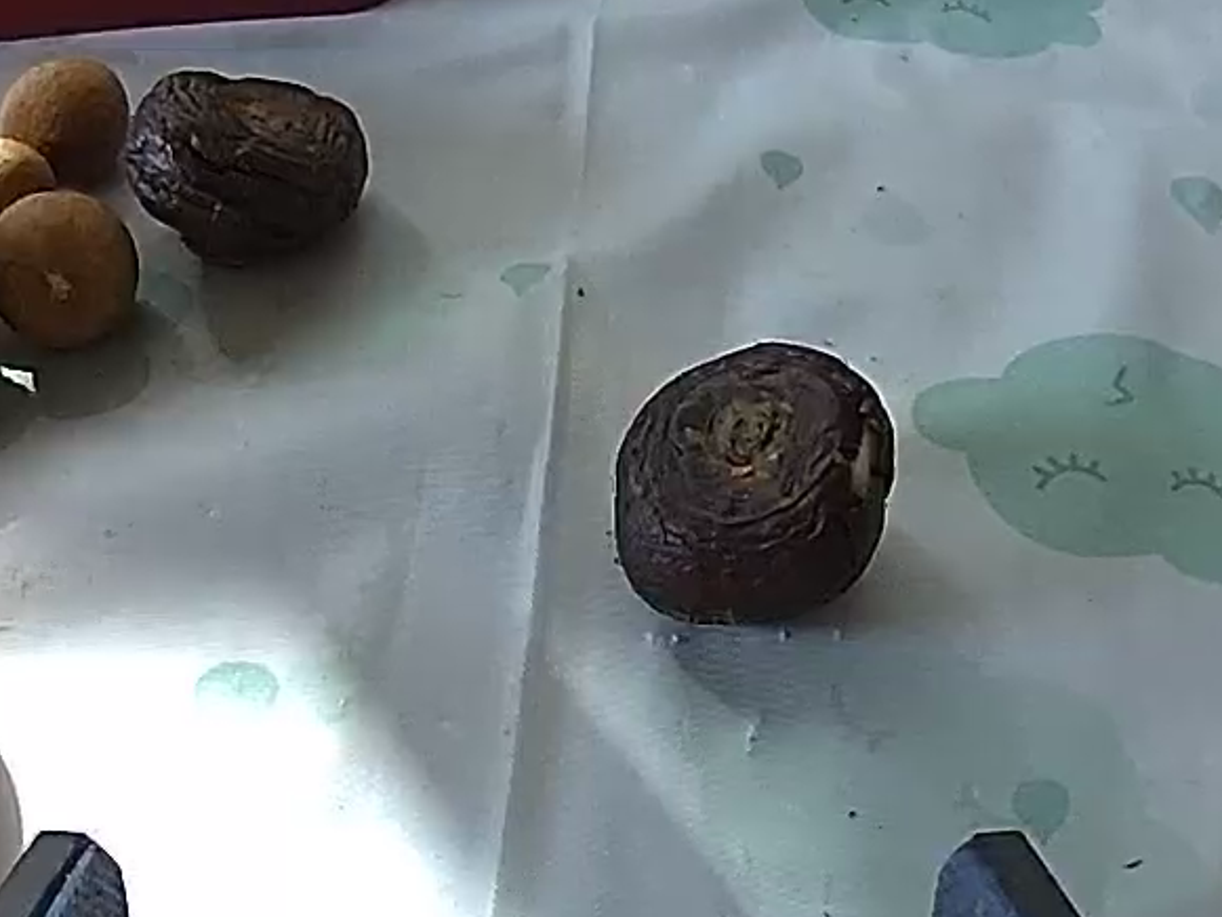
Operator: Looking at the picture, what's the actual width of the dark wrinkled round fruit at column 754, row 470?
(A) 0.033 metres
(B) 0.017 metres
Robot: A
